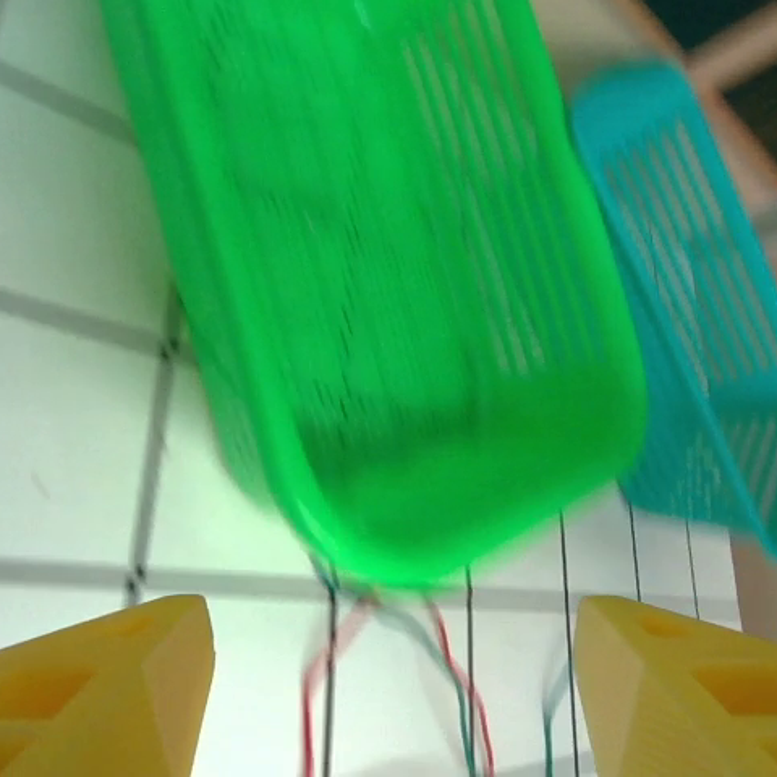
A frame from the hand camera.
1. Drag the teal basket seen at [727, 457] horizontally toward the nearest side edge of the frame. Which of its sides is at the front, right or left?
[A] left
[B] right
[B]
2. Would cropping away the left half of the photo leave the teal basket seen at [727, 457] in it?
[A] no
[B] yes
[B]
